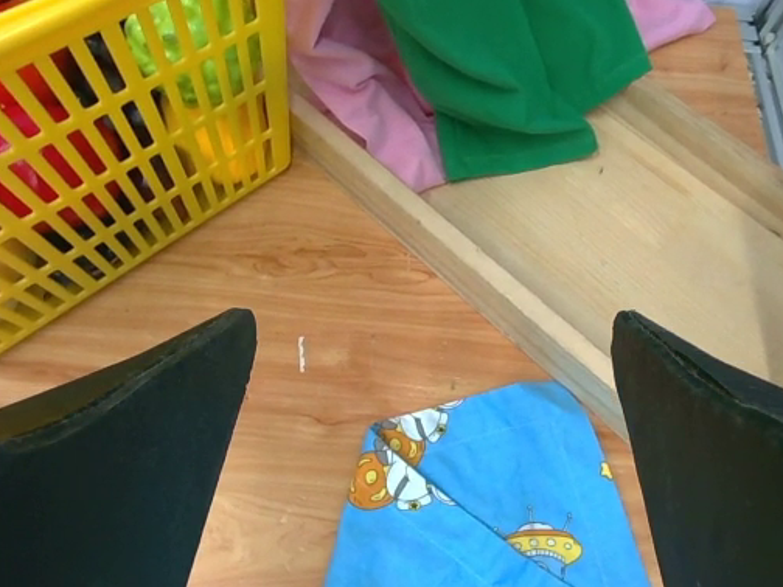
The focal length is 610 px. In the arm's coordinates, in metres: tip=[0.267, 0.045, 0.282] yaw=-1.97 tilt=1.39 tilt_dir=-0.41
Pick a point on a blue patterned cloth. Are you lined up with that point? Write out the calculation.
Blue patterned cloth: at (483, 519)
Spot straight below the gripper: (412, 489)
Gap right in the picture ≈ 0.045 m
Gap up in the picture ≈ -0.017 m
Picture right, in the arm's axes = (cos(yaw), sin(yaw)) = (cos(-1.97), sin(-1.97)) = (-0.389, -0.921)
Picture up, in the arm's axes = (-sin(yaw), cos(yaw)) = (0.921, -0.389)
Move = gap right * picture right + gap up * picture up = 0.045 * (-0.389, -0.921) + (-0.017) * (0.921, -0.389) = (-0.033, -0.035) m
New position = tip + move = (0.267, 0.045) + (-0.033, -0.035) = (0.234, 0.010) m
Distance to move = sqrt((-0.033)^2 + (-0.035)^2) = 0.048 m
Lined up (within 0.02 m)? 0.048 >= 0.02, so no
